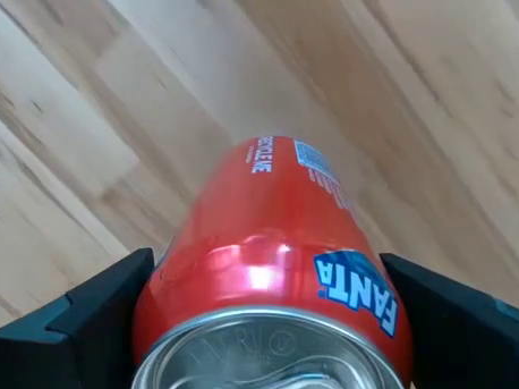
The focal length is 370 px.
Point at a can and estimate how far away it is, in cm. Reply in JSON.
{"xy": [278, 306], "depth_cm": 6.4}
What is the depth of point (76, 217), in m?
0.211
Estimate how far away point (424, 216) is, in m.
0.194
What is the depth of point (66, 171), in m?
0.204
